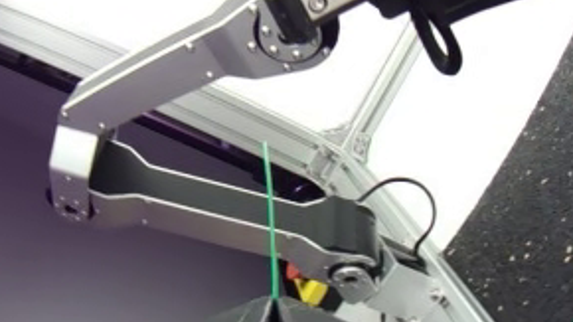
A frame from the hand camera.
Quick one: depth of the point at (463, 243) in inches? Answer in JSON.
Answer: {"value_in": 18.1}
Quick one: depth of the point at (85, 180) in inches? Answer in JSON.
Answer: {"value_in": 13.8}
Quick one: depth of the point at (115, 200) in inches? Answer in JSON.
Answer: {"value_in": 14.8}
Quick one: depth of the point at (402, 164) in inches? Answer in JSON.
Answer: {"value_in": 26.3}
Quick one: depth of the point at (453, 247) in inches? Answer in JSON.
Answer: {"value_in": 18.5}
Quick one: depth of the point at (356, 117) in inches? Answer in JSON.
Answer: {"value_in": 31.5}
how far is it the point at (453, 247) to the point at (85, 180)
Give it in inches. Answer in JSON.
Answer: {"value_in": 15.0}
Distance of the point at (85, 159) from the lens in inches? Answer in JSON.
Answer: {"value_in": 13.6}
